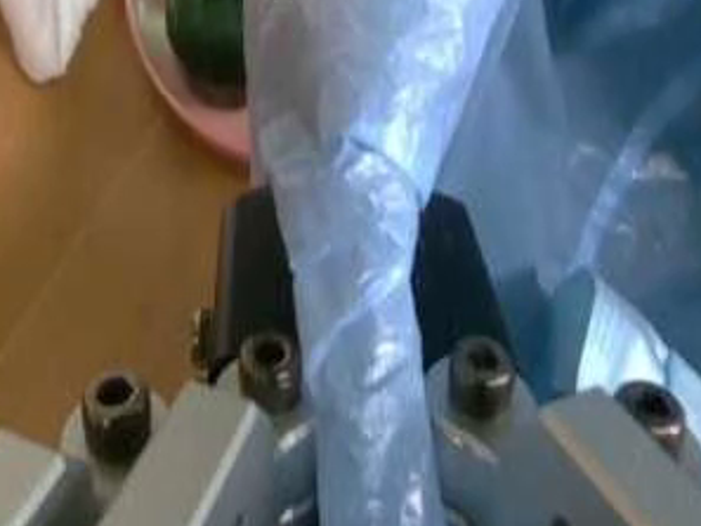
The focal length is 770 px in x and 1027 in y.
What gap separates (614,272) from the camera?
259 mm

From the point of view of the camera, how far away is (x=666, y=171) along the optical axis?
0.254m

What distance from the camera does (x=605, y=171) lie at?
25.7 centimetres

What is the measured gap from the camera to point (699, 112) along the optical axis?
0.240m

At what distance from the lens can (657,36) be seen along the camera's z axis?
8.95 inches

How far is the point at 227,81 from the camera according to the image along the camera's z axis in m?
0.449
